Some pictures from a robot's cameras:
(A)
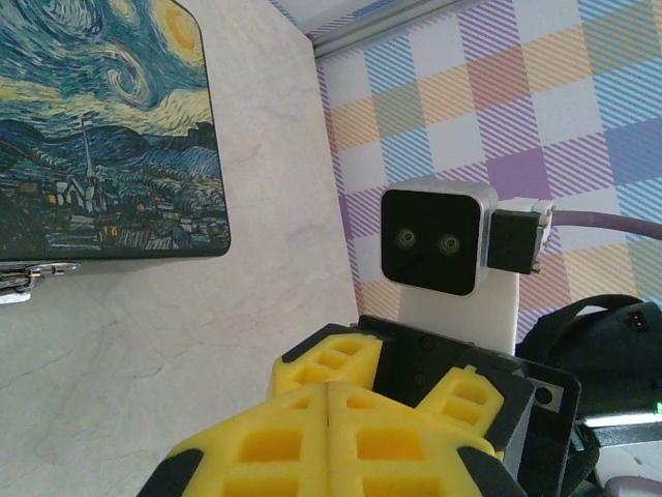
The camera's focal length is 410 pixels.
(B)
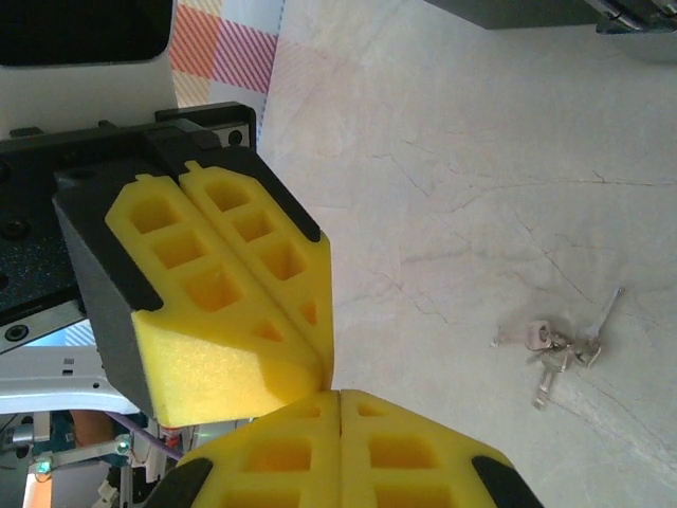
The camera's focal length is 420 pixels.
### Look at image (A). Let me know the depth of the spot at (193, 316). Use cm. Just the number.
35.9

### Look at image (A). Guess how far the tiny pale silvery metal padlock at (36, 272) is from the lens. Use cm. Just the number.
17.7

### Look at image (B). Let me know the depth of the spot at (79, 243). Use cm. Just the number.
8.7

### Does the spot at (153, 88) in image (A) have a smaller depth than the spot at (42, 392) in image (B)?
Yes

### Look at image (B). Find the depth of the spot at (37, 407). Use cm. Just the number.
36.9

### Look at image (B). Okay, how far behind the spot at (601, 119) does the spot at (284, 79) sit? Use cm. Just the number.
37.9

